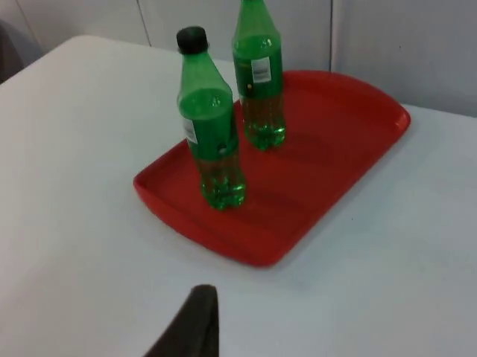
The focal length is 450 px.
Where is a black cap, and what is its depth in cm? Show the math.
Pixel: (192, 42)
Endpoints: (178, 43), (206, 37)
Apparent size = √((206 - 178)² + (43 - 37)²) = 29 px
Physical size ≈ 2.8 cm
Depth = focal length × physical size / apparent size = 450 × 2.8 / 29 = 43.4 cm
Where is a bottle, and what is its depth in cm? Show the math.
Pixel: (204, 100)
Endpoints: (183, 123), (233, 111)
Apparent size = √((233 - 183)² + (123 - 111)²) = 51 px
Physical size ≈ 5.7 cm
Depth = focal length × physical size / apparent size = 450 × 5.7 / 51 = 50.3 cm
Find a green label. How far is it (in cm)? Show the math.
Pixel: (258, 76)
Endpoints: (236, 77), (281, 72)
Apparent size = √((281 - 236)² + (77 - 72)²) = 45 px
Physical size ≈ 5.9 cm
Depth = focal length × physical size / apparent size = 450 × 5.9 / 45 = 59.0 cm
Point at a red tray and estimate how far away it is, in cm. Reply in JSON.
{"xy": [343, 123], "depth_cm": 69.1}
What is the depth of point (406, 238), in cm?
53.2
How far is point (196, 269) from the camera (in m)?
0.54
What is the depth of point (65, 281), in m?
0.55
